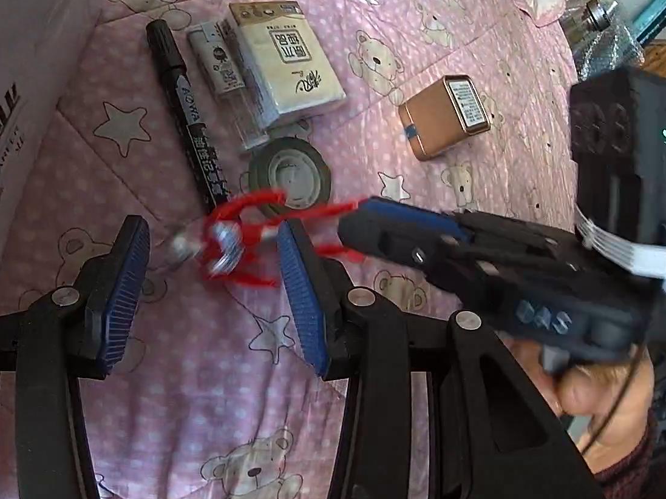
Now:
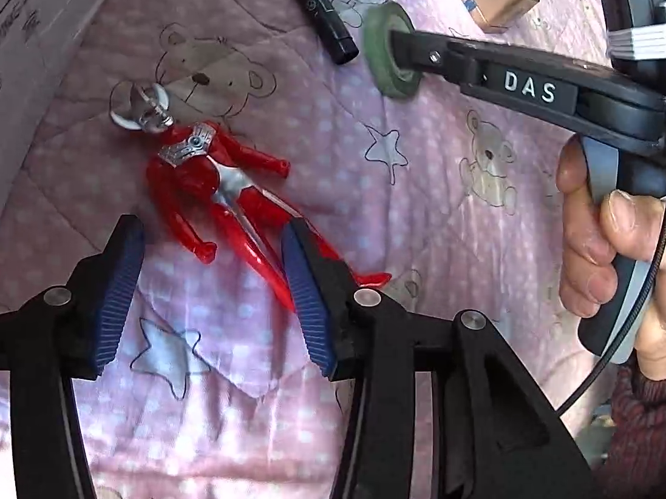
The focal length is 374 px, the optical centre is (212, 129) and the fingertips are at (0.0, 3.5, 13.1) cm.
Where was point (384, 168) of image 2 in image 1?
[266, 356]
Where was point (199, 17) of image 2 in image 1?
[97, 216]
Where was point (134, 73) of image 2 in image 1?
[37, 282]
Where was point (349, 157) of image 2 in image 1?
[234, 348]
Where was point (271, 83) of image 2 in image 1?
[162, 289]
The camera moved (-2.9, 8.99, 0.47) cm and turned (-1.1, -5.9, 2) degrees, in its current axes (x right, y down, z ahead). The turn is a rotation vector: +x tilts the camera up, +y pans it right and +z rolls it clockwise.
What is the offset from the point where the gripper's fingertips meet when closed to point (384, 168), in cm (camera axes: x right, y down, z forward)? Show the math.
In image 1: (266, 356)
Lens distortion: too large to triangulate
Estimated depth ≈ 15.4 cm
Right of the camera ≈ 7.7 cm
Down from the camera ≈ 1.8 cm
From the fingertips = (right, down, depth) − fingertips = (7.7, 1.8, 15.4) − (0.0, 3.5, 13.1) = (7.7, -1.7, 2.3) cm
Is that point where the fingertips would close? no
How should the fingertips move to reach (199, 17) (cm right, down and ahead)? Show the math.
In image 1: (97, 216)
Lens distortion: small
Corrected for the turn = (97, 216) rotated by (1.1, 5.9, -2) degrees = (141, 210)
Parallax in y = 210 − 17 = 193 px
Pixels from centre = 210 − 129 = 81 px
Depth = (focal length × move down − pixels from centre × move ahead) ÷ parallax = (374 × 8.99 − 81 × 0.47) ÷ 193 = (3362.26 − 38.07) ÷ 193 = 3324.19 ÷ 193 = 17.2 cm
Right of the camera = (x − centre x) × depth ÷ focal length = (199 − 212) × 17.2 ÷ 374 = -0.6 cm
Down from the camera = (y − centre y) × depth ÷ focal length = (17 − 129) × 17.2 ÷ 374 = -5.2 cm
From the fingertips = (right, down, depth) − fingertips = (-0.6, -5.2, 17.2) − (0.0, 3.5, 13.1) = (-0.6, -8.7, 4.1) cm
Is that point where the fingertips would close? no
